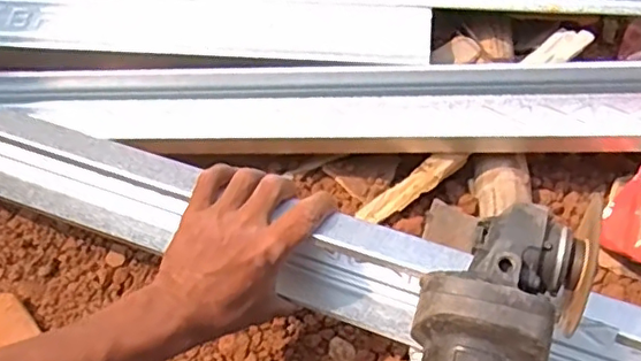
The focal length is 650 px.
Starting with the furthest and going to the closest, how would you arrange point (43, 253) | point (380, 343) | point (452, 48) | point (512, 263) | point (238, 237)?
point (452, 48)
point (43, 253)
point (380, 343)
point (238, 237)
point (512, 263)

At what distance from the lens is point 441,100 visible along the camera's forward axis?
62.2cm

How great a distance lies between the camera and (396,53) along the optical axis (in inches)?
24.84

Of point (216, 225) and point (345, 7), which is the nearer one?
point (216, 225)

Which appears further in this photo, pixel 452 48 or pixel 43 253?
pixel 452 48

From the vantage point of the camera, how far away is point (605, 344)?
0.439m

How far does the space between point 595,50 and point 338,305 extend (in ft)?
1.369

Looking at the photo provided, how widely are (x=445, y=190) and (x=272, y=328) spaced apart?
0.705 feet

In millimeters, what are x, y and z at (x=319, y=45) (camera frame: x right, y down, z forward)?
(-1, -132, 645)

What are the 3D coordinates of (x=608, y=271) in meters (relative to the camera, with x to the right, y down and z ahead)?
(0.266, 0.084, 0.591)

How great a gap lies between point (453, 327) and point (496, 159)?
30.9 cm

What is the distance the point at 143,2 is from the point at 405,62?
0.885 ft

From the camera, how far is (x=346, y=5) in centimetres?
66.7

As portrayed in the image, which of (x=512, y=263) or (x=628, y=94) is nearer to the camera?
(x=512, y=263)

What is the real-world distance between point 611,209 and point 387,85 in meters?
0.237

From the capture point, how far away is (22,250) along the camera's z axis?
23.76 inches

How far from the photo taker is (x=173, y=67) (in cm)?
65.8

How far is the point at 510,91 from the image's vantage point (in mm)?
622

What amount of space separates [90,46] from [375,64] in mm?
282

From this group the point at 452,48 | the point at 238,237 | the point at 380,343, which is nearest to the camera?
the point at 238,237

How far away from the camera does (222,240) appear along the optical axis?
16.98 inches

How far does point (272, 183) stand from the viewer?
0.448 metres

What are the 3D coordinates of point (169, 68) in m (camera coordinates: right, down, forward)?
(-0.149, -0.111, 0.656)
